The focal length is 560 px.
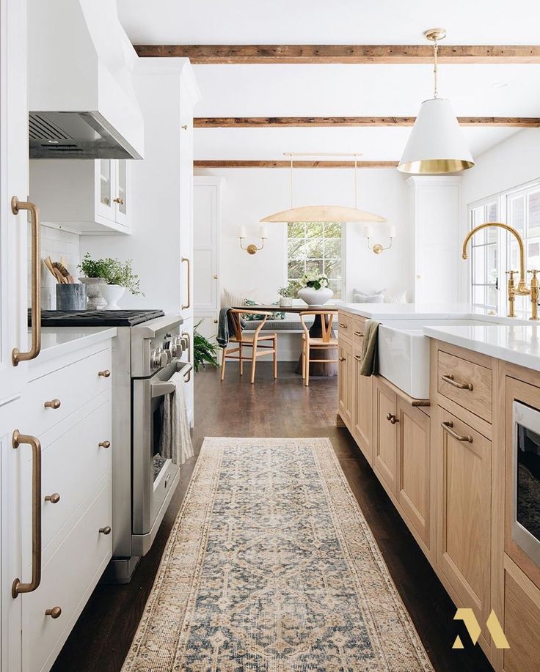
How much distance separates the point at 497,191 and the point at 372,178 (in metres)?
1.91

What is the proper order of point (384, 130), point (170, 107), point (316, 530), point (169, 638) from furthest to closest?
1. point (384, 130)
2. point (170, 107)
3. point (316, 530)
4. point (169, 638)

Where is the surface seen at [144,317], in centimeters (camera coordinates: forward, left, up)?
(223, 50, 7)

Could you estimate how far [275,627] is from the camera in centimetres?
161

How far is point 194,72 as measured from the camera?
14.2 feet

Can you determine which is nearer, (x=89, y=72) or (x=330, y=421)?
(x=89, y=72)

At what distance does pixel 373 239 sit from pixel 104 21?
616cm

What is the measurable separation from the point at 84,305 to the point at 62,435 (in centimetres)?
135

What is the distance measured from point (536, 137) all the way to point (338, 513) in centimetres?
480

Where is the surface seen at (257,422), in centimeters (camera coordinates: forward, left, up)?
(421, 9, -65)

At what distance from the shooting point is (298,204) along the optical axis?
25.7 feet

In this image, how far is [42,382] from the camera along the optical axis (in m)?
1.28

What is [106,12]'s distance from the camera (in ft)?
7.04

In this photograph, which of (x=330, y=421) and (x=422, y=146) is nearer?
(x=422, y=146)

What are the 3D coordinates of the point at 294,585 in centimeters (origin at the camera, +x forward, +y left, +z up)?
(186, -8, -83)

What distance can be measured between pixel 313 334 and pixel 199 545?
4.63 meters

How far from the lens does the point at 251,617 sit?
166 centimetres

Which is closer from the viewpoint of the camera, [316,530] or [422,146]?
[316,530]

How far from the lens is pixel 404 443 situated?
2.20 metres

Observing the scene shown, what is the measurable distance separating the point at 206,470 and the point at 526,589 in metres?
2.15

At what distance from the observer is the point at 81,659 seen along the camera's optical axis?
147 centimetres

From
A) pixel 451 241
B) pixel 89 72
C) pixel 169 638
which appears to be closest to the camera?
pixel 169 638

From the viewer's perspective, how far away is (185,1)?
127 inches
